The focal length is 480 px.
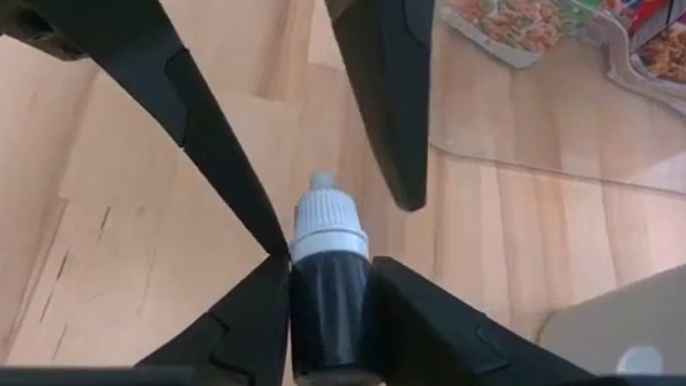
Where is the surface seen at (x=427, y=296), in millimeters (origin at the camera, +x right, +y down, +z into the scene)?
(14, 18, 84)

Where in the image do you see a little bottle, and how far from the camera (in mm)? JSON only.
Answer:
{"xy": [329, 295], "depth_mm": 91}

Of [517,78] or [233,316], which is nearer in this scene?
[233,316]

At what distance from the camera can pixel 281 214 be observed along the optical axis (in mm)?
203

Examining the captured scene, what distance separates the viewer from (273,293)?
0.082 m

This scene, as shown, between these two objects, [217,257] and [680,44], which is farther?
[680,44]

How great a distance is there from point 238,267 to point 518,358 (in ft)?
0.467

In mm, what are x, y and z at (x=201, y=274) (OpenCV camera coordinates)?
(-56, 32, 185)

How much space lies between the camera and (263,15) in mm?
240

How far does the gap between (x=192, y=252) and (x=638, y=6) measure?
0.826 feet

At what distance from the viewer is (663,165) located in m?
0.271

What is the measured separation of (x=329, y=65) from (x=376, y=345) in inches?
6.85

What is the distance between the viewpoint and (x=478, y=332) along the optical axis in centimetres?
7.1

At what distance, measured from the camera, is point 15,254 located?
0.553 feet

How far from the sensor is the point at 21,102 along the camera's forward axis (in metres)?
0.190

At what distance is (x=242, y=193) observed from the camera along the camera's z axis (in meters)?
0.102

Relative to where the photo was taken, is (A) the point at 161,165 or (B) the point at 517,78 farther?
(B) the point at 517,78

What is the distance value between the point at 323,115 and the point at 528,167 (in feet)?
0.346
